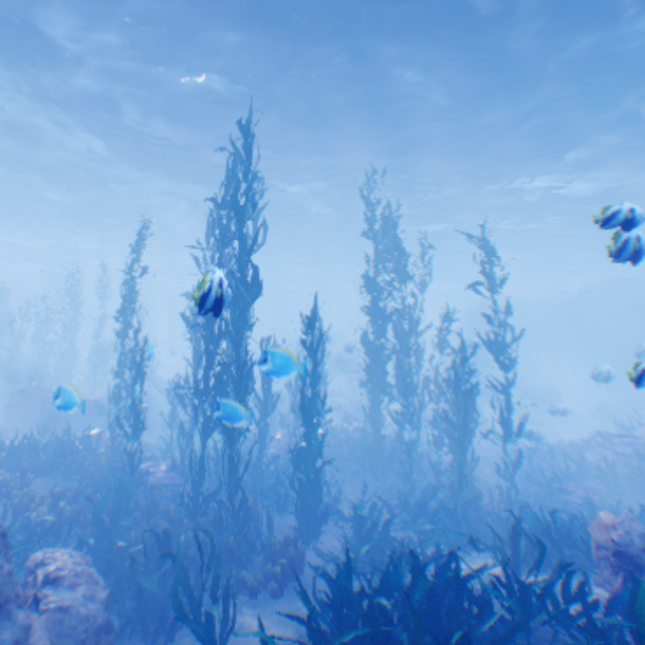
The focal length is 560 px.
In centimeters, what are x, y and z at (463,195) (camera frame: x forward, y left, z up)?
(3081, -744, 706)

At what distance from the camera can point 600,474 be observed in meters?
17.5

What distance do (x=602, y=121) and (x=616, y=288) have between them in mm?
19527

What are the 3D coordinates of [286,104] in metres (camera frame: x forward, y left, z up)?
(19.37, 1.32, 7.95)

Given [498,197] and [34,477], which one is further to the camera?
[498,197]

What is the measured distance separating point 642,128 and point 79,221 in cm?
3502

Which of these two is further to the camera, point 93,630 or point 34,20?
point 34,20

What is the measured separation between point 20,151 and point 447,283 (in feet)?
167

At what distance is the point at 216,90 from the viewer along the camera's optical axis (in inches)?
717

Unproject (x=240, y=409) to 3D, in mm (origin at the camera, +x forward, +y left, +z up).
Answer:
(7555, 1115, -1088)

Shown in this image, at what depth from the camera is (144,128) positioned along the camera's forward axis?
71.1ft

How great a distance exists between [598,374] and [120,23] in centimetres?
1765

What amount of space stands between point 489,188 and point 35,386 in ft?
76.6

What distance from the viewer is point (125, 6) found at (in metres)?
13.3

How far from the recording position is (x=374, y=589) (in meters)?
6.94

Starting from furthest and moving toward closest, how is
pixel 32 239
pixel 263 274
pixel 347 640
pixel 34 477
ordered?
pixel 263 274, pixel 32 239, pixel 34 477, pixel 347 640

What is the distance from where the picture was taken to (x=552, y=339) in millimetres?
42391

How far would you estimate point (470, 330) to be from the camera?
43426 millimetres

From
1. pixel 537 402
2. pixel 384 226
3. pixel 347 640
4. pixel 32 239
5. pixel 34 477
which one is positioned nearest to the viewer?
pixel 347 640

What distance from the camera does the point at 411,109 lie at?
782 inches

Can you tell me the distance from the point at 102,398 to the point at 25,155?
13.4m

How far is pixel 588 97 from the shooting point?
18976 mm

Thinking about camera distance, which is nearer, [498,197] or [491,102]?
[491,102]
